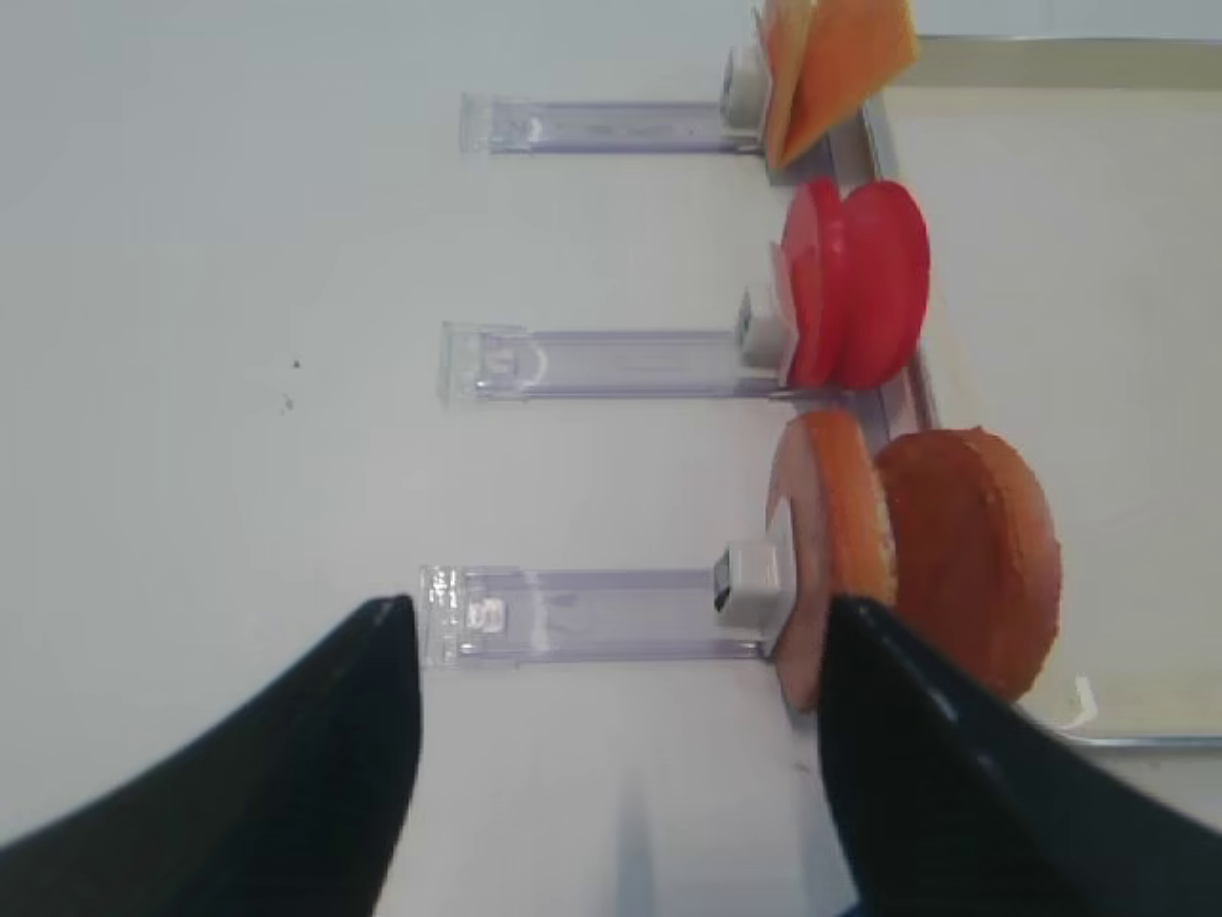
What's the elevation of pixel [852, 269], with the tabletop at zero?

approximately 0.071 m

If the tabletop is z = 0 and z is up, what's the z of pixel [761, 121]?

approximately 0.019 m

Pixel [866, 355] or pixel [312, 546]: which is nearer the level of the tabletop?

pixel [312, 546]

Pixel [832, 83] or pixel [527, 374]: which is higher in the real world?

pixel [832, 83]

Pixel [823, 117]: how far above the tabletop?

approximately 0.039 m

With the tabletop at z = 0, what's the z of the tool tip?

approximately 0.216 m

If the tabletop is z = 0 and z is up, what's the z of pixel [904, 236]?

approximately 0.078 m

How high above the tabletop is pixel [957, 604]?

approximately 0.065 m

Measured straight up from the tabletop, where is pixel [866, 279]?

approximately 0.070 m

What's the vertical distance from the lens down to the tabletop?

approximately 0.334 m

